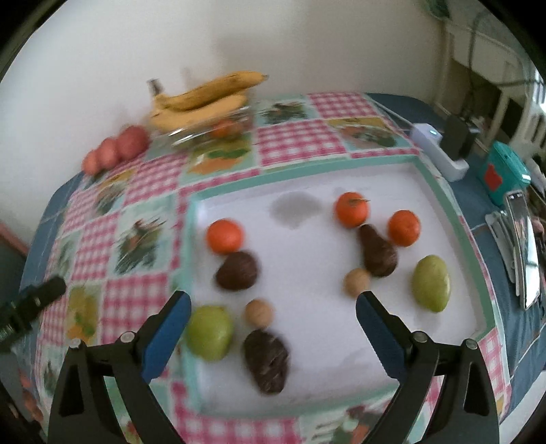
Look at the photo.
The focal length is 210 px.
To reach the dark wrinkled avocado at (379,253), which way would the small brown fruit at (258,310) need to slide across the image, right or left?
Right.
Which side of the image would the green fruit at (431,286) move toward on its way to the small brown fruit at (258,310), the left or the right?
Left.
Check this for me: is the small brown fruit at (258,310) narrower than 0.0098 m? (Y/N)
N.
